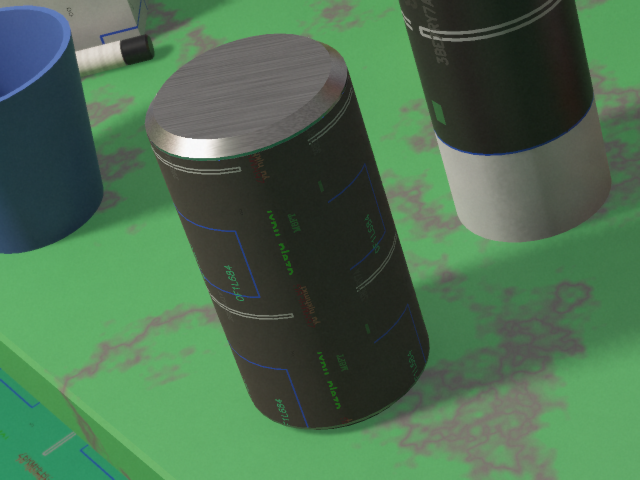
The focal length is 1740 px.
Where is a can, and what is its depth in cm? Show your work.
Location: (291, 228)
Edge pixels: (227, 43), (354, 423)
Size in pixels = √((354 − 227)² + (423 − 43)²) = 401 px
Actual size ≈ 13.3 cm
Depth = focal length × actual size / size in pixels = 1740 × 13.3 / 401 = 57.7 cm
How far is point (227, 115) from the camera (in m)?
0.528
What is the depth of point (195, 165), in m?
0.524
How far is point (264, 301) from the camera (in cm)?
55.2
